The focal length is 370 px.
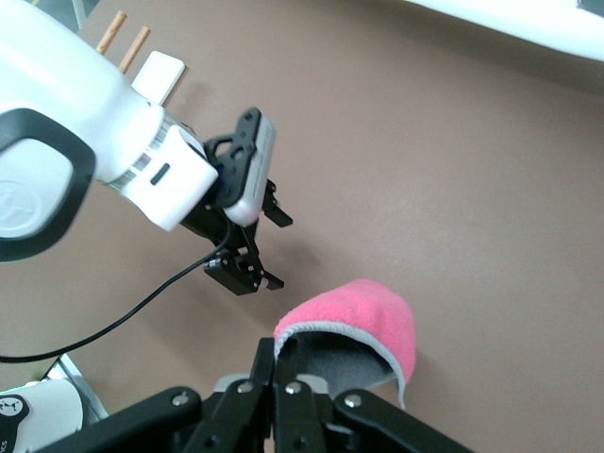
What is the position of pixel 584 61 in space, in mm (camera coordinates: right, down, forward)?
(420, -249, 543)

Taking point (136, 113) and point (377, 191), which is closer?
point (136, 113)

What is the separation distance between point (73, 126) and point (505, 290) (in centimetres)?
53.3

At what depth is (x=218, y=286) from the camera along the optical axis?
648mm

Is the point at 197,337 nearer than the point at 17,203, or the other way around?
the point at 17,203

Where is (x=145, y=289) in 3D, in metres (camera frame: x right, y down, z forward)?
(-0.303, 0.117, 0.695)

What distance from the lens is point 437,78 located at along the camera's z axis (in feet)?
2.007

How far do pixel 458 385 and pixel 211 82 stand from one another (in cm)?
71.9

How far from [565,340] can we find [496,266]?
12.1cm

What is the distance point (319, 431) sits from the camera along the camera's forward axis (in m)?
0.091

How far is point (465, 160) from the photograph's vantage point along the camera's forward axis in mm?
564

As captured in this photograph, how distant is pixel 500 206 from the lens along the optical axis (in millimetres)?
531

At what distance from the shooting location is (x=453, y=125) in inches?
22.97

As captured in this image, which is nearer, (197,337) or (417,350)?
(417,350)

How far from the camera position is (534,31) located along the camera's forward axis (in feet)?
1.898

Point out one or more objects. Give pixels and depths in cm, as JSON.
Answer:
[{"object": "grey-edged towel", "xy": [363, 316], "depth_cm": 16.4}]

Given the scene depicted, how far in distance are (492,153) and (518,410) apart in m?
0.359

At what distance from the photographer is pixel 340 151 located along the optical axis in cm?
63.6
